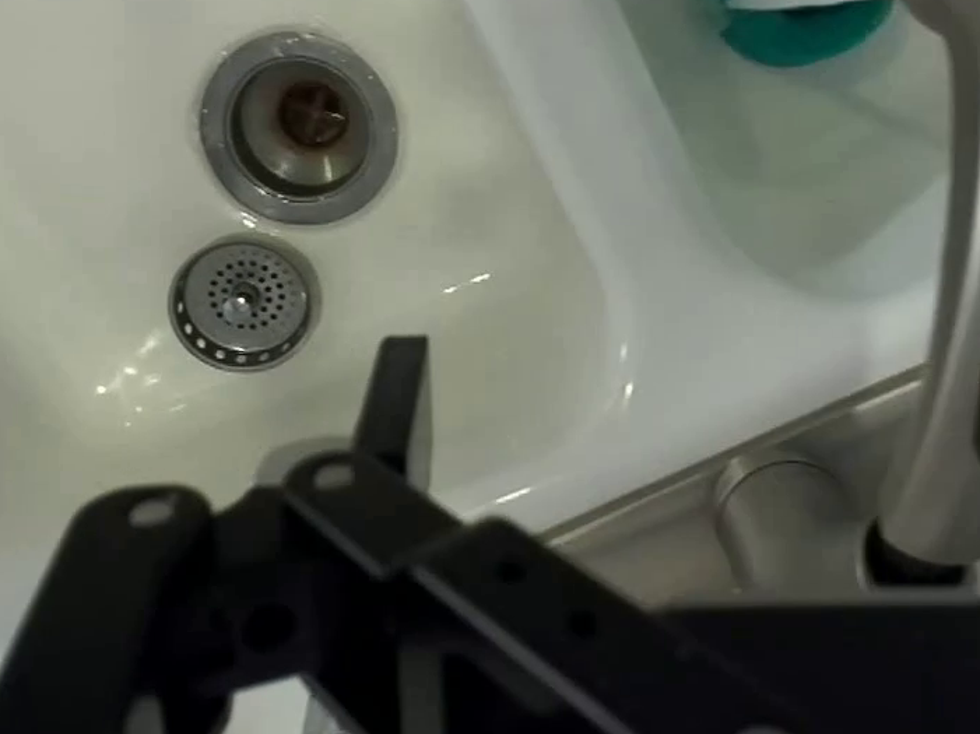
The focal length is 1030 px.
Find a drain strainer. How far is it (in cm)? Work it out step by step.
Position in the image: (243, 301)
Endpoints: (169, 305), (312, 305)
Span in the image = 312 - 169 = 143 px
Real span ≈ 8.2 cm
Depth = focal length * real span / span in the image = 1030 * 8.2 / 143 = 59.1 cm
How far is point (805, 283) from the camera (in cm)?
44.2
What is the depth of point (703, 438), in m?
0.436
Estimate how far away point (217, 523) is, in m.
0.113
